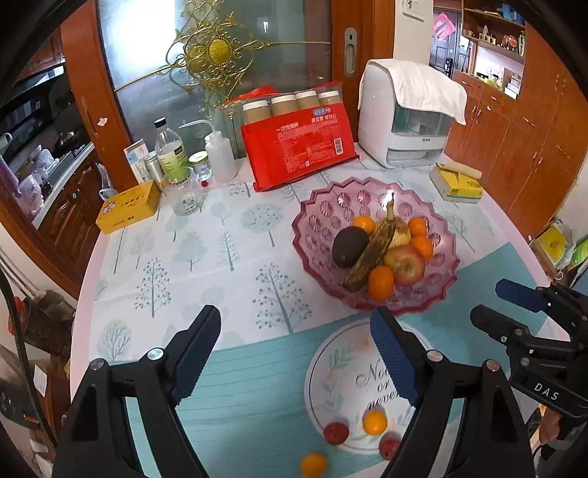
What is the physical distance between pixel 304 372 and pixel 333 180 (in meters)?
0.426

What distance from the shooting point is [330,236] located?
39.3cm

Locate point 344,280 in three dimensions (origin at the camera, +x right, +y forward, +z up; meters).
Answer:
(0.067, 0.282, -0.040)

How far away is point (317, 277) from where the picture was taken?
292mm

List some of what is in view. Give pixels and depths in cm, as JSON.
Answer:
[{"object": "blackened banana", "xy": [371, 253], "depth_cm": 31.8}, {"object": "tabletop", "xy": [220, 257], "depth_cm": 40.0}, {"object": "dark avocado", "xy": [349, 245], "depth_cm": 33.5}, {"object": "red apple", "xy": [403, 264], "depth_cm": 29.5}, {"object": "pink bowl", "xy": [323, 205], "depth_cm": 39.9}, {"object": "small red fruit", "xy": [336, 433], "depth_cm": 20.0}]

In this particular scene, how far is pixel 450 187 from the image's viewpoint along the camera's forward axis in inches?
17.39

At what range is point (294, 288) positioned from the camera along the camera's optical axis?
356 mm

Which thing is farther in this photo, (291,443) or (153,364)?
(291,443)

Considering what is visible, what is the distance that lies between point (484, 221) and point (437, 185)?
16.8 cm

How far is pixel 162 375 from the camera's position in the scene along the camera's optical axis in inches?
2.45

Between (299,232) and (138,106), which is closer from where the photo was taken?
(299,232)

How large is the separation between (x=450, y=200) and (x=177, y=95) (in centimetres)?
77.7

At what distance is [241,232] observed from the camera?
1.430ft

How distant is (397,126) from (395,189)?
7.40 inches

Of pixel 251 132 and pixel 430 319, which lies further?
pixel 251 132

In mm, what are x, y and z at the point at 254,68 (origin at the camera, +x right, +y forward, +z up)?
(-100, 448, 476)

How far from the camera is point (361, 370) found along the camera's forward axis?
0.271 m

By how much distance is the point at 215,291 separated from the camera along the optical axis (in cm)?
35.8
